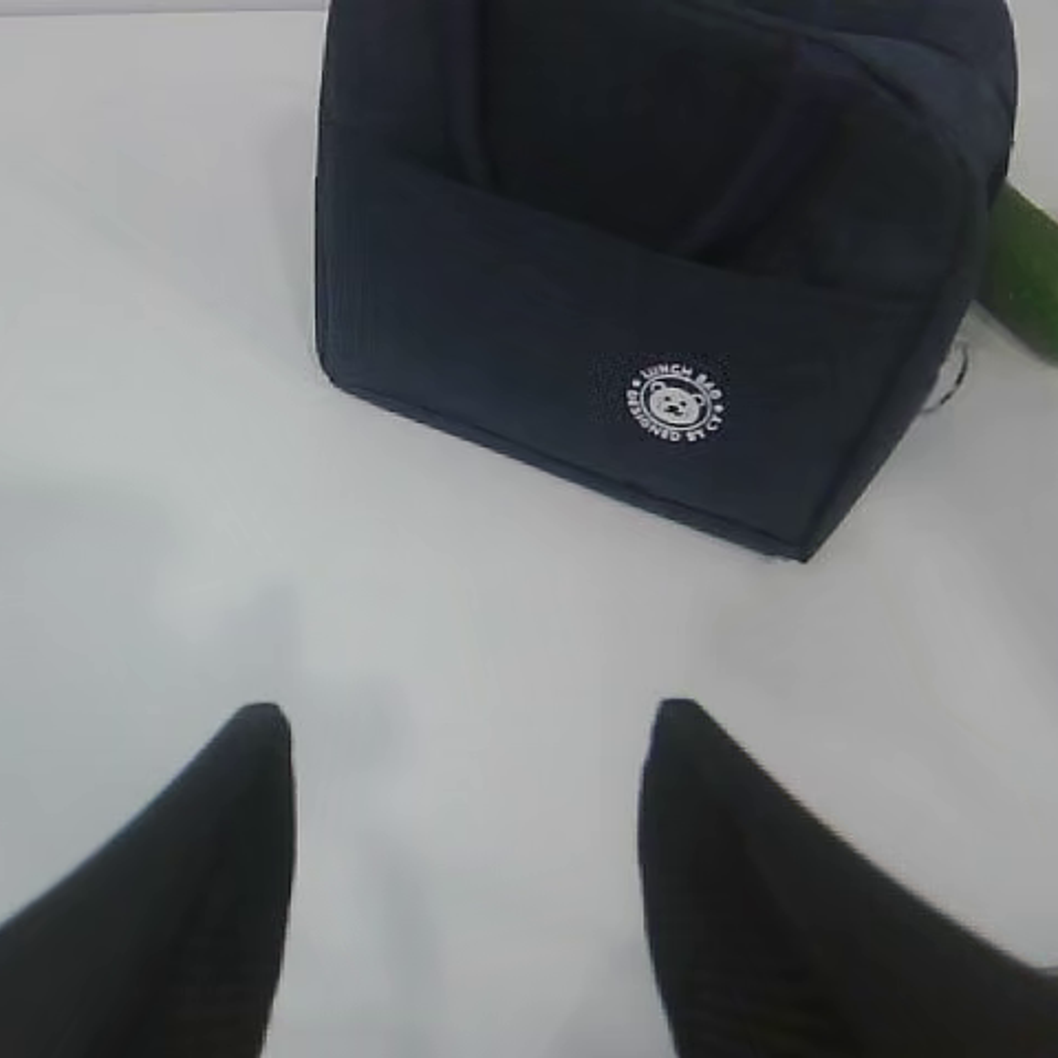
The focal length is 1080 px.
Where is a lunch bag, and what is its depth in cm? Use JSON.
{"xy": [649, 241], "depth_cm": 34.4}
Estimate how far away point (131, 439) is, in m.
0.439
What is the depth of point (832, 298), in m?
0.332
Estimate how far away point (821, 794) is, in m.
0.366
